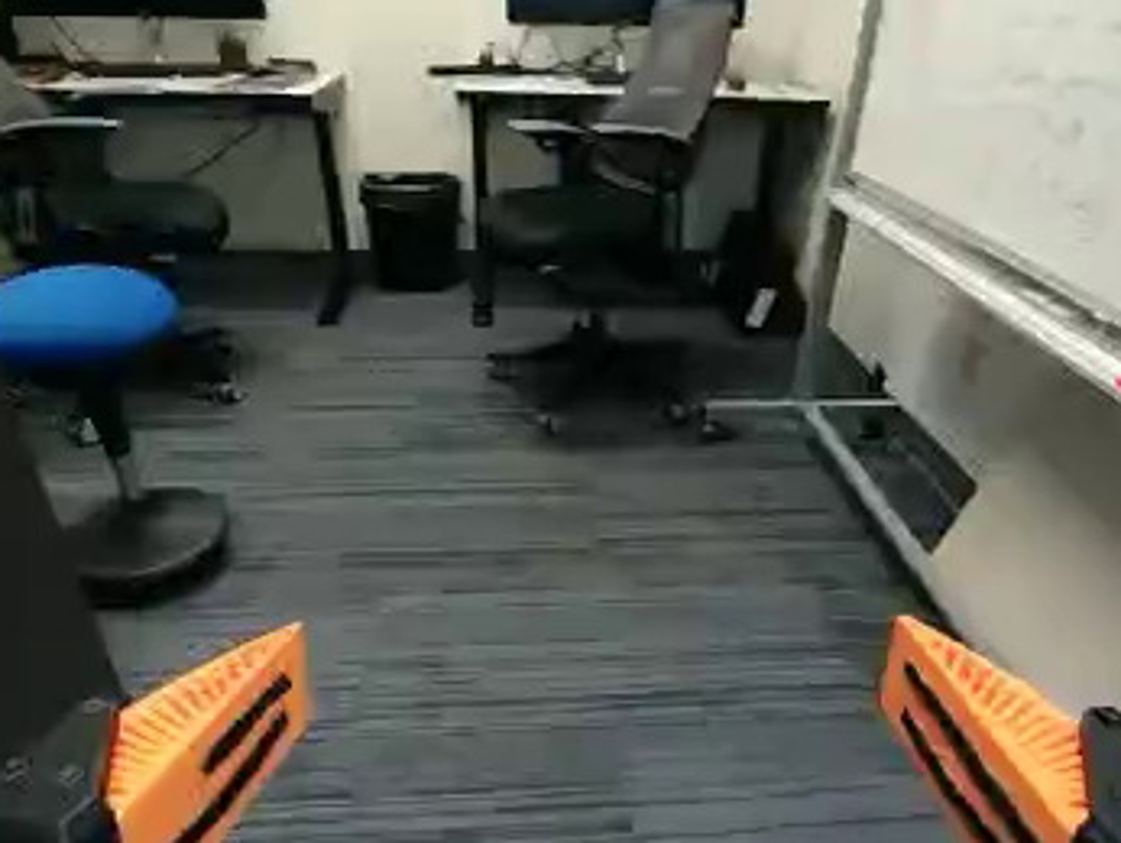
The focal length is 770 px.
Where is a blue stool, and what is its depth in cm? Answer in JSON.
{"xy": [66, 329], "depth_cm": 120.6}
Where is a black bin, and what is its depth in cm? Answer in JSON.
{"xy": [409, 209], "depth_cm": 288.7}
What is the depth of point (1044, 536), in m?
1.287
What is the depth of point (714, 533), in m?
1.730
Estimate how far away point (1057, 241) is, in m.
1.079
